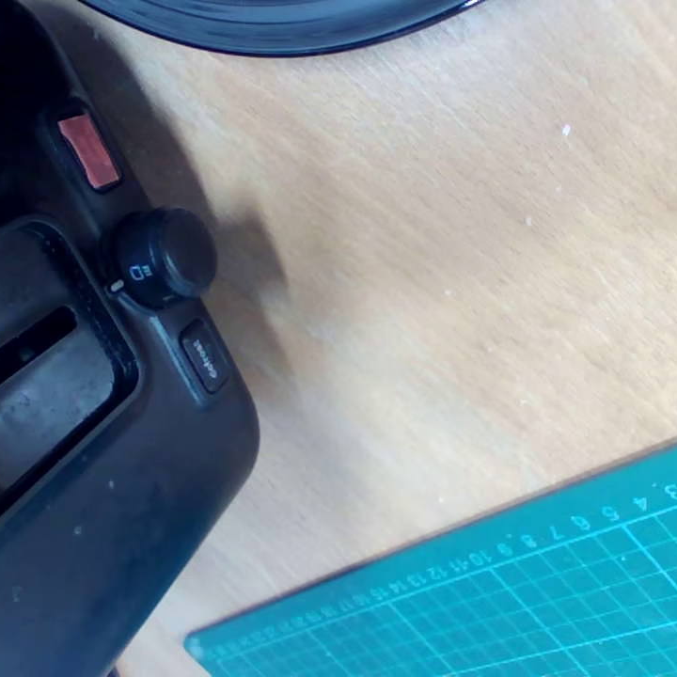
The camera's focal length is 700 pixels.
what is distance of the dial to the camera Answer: 24.8 cm.
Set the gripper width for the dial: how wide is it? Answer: About 3.7 cm, judging by the image.
